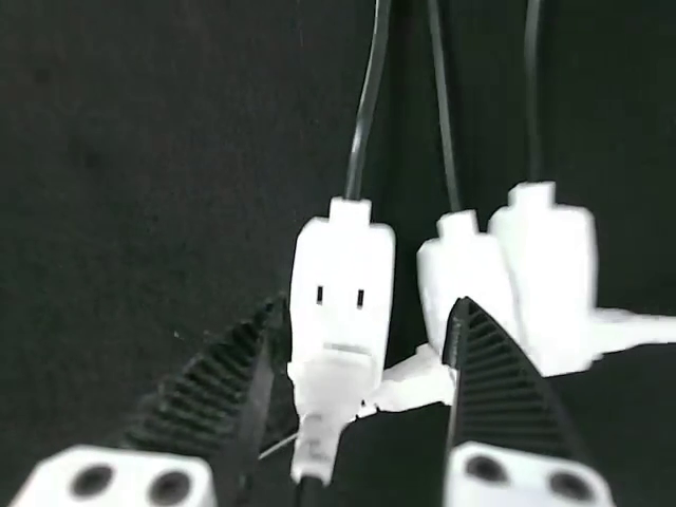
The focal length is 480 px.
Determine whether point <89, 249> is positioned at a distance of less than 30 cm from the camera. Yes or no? yes
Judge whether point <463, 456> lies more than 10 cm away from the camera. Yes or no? no
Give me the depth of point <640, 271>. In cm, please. 16.6
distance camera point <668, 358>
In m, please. 0.172
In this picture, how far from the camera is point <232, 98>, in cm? 15.1
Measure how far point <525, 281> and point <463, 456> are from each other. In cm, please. 7.6
